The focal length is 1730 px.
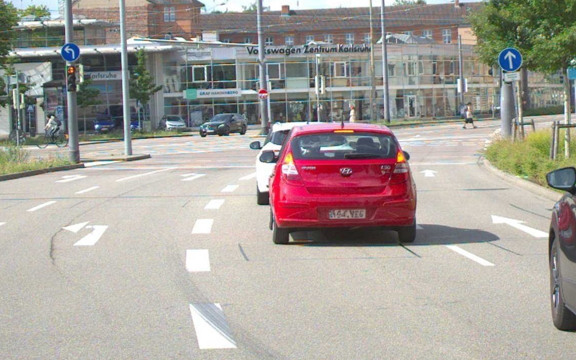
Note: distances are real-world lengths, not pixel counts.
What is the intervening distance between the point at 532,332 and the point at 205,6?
43.2 meters

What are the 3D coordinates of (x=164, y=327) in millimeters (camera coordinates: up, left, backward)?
(-1078, 907, -12793)

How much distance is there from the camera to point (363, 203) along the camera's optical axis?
20.3 meters

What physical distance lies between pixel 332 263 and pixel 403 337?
623cm

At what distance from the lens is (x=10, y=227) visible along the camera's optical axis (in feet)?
80.3

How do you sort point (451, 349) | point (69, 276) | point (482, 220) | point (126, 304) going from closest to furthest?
point (451, 349)
point (126, 304)
point (69, 276)
point (482, 220)

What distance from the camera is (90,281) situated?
54.1 ft

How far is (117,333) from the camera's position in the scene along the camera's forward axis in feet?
40.6

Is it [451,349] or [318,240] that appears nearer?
[451,349]

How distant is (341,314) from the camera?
13436 mm

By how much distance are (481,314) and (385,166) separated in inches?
281

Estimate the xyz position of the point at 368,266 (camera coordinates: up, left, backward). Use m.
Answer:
(-0.88, -0.82, -17.73)

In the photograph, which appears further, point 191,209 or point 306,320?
point 191,209

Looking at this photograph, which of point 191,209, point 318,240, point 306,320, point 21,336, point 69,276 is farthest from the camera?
point 191,209

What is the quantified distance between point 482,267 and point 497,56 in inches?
1166

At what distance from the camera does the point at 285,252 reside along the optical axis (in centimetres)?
1965

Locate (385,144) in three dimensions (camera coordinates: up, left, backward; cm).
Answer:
(43, -118, -2092)

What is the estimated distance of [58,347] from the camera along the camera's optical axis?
460 inches

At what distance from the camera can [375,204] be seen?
20.3 metres

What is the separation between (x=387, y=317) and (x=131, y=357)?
2.68 metres

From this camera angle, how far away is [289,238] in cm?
2193

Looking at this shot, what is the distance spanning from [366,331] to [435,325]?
0.66 m

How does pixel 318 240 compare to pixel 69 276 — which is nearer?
pixel 69 276
